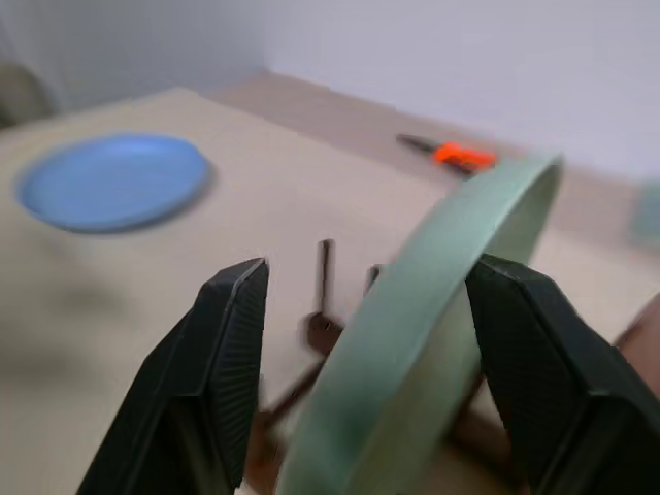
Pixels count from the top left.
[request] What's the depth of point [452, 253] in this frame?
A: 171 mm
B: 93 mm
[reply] B: 93 mm
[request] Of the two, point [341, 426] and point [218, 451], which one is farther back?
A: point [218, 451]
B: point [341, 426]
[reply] B: point [341, 426]
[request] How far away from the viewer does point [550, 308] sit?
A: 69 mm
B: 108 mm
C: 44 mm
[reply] A: 69 mm
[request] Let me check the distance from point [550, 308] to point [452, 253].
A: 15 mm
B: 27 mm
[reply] B: 27 mm
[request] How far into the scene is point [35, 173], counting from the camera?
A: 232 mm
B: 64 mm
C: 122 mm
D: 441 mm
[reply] D: 441 mm
